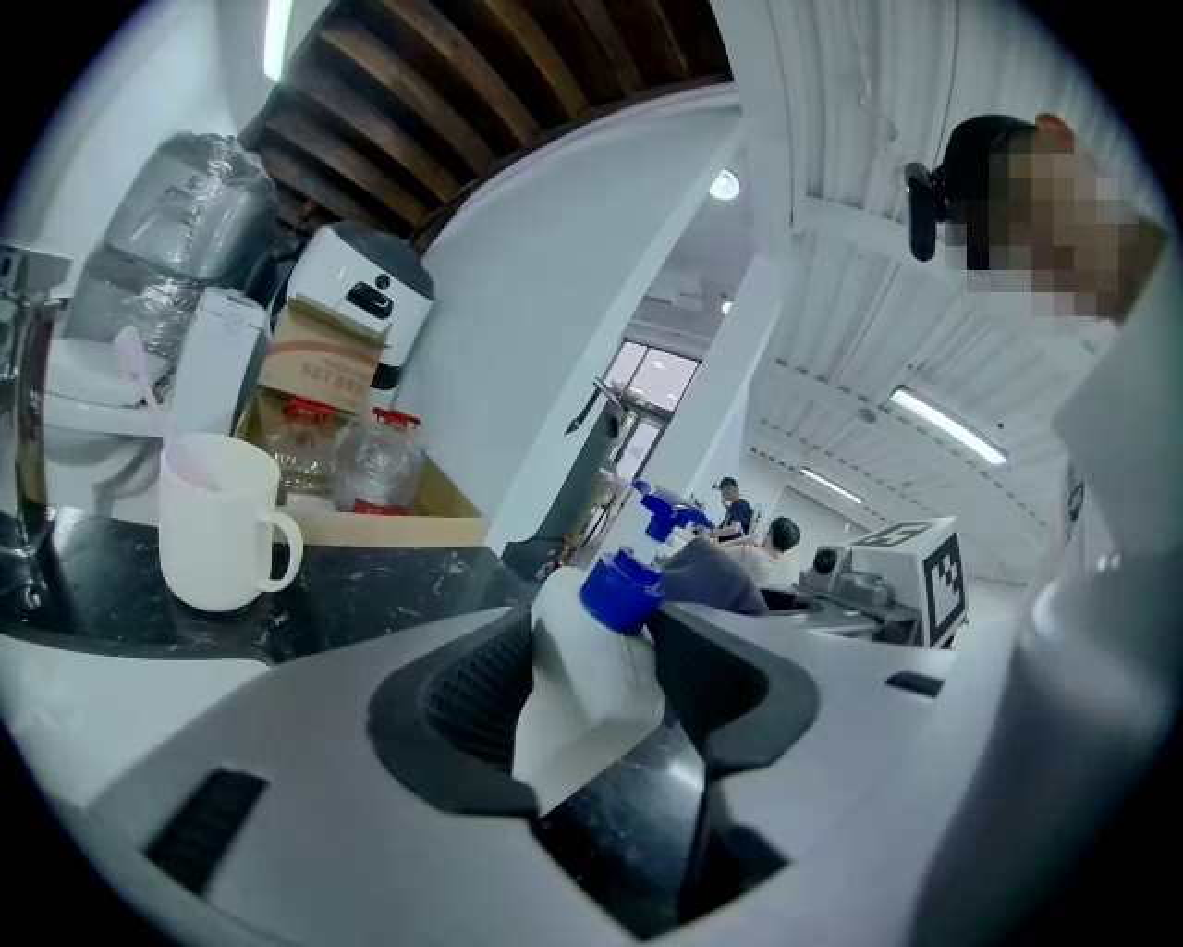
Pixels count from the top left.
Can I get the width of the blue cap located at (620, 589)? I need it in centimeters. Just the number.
2.7
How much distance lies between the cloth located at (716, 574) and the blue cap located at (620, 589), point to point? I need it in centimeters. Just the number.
6.4
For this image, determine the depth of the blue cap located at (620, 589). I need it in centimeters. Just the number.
9.4
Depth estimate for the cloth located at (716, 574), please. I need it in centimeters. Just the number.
12.9
